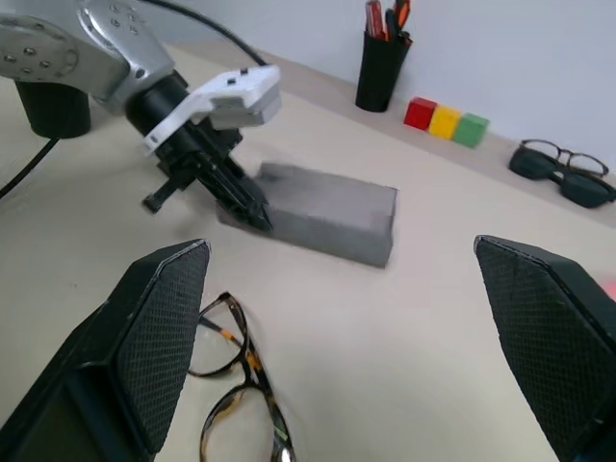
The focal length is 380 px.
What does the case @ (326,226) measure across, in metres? 0.109 metres
